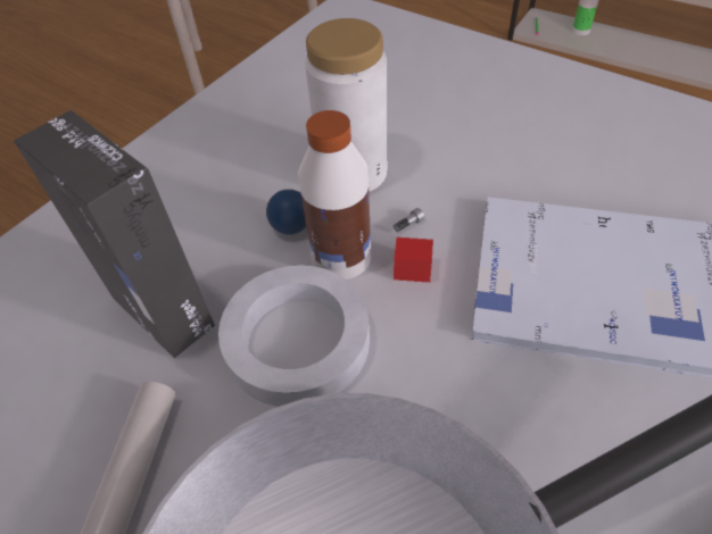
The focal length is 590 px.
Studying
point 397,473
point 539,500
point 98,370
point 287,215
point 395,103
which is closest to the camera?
point 539,500

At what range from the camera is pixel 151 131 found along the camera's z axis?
0.625m

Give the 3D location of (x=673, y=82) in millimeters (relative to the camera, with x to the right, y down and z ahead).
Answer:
(891, -518, 1643)

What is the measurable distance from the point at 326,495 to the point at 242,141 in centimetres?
37.4

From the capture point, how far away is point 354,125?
0.481 metres

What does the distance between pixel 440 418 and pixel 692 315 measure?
0.220 m

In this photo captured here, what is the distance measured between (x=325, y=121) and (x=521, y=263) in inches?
7.78

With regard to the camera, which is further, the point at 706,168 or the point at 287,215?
the point at 706,168

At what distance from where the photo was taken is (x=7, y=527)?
1.235 feet

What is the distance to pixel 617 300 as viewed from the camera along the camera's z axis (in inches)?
17.66

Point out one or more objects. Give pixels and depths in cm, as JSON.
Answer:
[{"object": "jar", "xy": [352, 84], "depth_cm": 45.1}, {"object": "box", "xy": [119, 227], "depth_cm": 34.4}, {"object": "block", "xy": [413, 259], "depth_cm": 46.3}, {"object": "bolt", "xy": [410, 219], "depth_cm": 51.5}]

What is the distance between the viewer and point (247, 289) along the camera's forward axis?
45.7 cm

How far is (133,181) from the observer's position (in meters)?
0.334

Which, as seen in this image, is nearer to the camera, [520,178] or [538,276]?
[538,276]

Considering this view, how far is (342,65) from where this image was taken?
44.1 cm

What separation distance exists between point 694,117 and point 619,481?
433mm

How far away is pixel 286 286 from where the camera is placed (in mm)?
461

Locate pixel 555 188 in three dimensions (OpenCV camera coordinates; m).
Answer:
(0.185, -0.073, 0.545)
